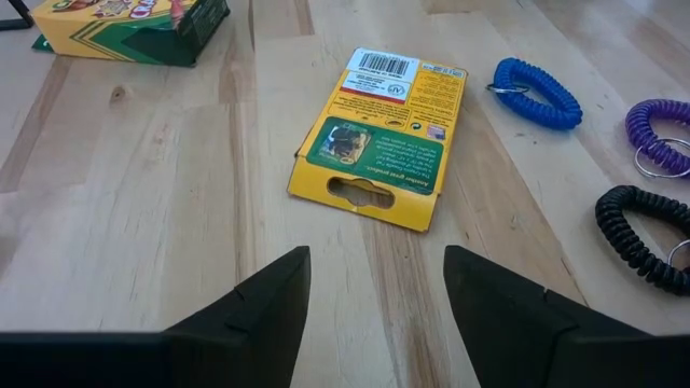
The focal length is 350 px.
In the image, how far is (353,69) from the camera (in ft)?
0.685

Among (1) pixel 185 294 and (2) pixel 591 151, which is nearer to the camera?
(1) pixel 185 294

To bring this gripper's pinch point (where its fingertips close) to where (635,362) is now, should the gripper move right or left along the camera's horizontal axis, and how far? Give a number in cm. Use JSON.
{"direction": "right", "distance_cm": 2.7}

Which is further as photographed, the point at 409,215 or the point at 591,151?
the point at 591,151

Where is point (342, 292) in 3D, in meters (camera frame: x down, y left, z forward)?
(0.038, 0.002, 0.140)

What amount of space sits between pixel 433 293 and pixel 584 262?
69 millimetres

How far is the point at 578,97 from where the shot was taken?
0.697 ft

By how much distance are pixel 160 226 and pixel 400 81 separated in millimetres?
148

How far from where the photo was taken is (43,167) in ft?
0.578

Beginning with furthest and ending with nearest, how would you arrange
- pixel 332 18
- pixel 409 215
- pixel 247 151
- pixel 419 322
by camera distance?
pixel 332 18 > pixel 247 151 > pixel 409 215 > pixel 419 322

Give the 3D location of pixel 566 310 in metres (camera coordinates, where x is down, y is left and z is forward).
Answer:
(0.022, -0.041, 0.066)

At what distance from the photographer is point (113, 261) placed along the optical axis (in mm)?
147

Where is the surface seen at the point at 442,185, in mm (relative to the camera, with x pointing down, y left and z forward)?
(-6, -47, 172)

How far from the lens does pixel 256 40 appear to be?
24.1cm

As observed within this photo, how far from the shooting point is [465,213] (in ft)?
0.532

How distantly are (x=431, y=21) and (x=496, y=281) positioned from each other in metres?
0.237

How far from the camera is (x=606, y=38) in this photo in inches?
9.87

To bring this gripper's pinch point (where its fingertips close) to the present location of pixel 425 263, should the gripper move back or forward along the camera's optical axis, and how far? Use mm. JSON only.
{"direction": "forward", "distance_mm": 38}

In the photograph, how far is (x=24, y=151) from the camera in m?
0.182

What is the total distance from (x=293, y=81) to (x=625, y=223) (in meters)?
0.188

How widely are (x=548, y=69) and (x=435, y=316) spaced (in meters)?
0.188

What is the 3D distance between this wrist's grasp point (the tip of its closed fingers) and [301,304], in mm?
30

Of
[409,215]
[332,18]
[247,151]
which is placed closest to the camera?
[409,215]

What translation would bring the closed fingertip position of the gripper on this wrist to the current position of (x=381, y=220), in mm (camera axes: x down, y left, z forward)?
(-9, -5, 50)

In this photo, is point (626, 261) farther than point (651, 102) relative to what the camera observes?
No

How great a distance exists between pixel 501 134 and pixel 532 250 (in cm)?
7.2

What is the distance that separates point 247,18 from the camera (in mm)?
258
